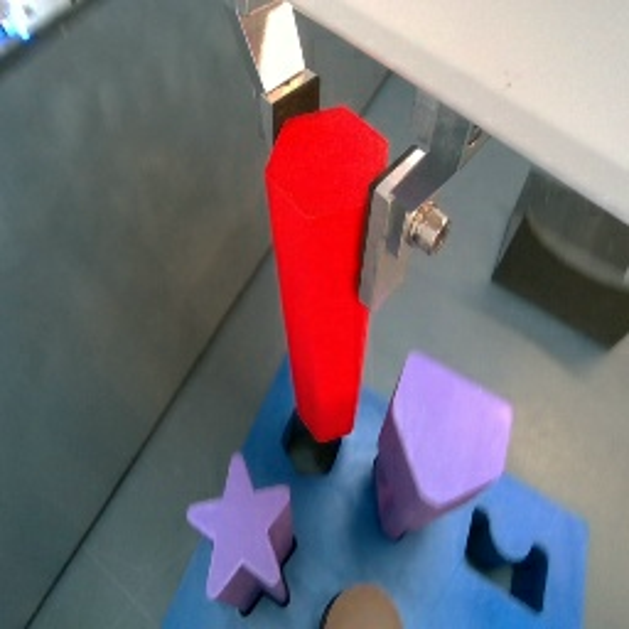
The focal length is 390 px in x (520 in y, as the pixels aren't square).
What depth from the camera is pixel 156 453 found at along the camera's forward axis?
319 mm

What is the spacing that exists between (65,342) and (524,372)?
387 millimetres

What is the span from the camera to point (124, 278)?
306 mm

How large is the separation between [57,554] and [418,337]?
0.32m

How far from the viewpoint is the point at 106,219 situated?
29.7 cm

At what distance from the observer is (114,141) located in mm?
300

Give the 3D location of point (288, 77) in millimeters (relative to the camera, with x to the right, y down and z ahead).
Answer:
(-6, -60, 128)

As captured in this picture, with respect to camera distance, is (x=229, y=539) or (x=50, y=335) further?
(x=50, y=335)

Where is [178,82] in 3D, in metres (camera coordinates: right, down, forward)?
(-0.112, -0.154, 0.333)

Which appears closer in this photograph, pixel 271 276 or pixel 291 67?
pixel 291 67

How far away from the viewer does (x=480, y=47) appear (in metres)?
0.07

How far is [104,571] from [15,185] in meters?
0.22

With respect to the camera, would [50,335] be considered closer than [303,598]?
No

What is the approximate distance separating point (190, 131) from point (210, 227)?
0.07 m

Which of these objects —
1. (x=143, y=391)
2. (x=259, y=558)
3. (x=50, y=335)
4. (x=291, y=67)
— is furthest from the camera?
(x=143, y=391)

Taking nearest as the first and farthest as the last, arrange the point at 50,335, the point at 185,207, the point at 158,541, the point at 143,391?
1. the point at 50,335
2. the point at 158,541
3. the point at 143,391
4. the point at 185,207

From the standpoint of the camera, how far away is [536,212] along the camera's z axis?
0.42 m

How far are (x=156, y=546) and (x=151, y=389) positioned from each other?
0.302ft

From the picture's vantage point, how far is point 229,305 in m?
0.37

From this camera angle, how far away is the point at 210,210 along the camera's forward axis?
355 mm

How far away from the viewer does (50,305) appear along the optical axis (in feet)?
0.89

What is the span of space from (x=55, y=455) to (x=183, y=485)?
9.2 centimetres

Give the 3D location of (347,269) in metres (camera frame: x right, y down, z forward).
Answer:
(0.014, -0.012, 0.130)
